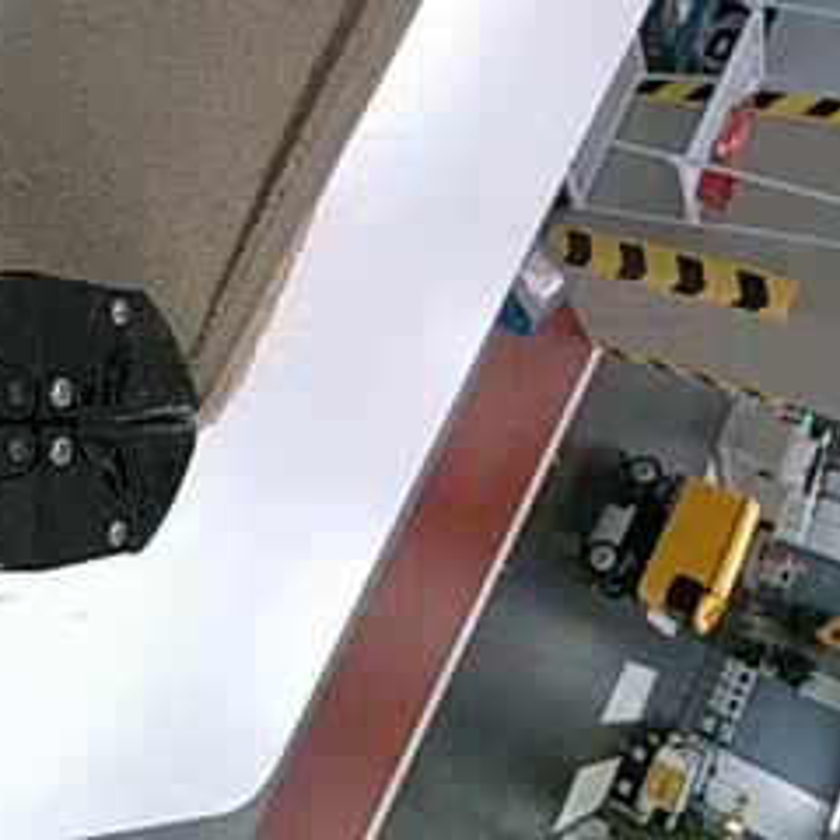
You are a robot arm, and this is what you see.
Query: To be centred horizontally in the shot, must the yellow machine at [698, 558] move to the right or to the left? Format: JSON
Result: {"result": "left"}
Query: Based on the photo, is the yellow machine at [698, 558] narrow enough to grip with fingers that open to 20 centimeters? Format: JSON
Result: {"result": false}
